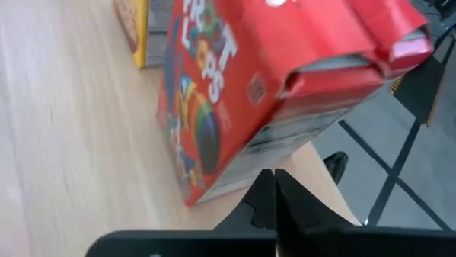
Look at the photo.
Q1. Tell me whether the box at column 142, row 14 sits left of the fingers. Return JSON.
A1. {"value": true}

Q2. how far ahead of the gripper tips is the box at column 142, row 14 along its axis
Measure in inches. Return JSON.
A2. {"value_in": 2.6}

